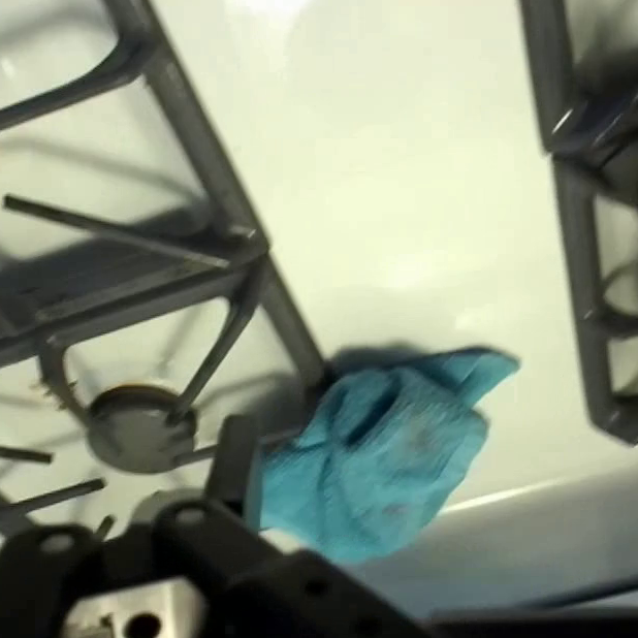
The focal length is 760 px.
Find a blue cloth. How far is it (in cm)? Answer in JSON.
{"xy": [359, 482], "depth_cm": 42.1}
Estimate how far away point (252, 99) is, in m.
0.328
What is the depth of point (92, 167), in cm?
35.2
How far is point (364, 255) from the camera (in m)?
0.391
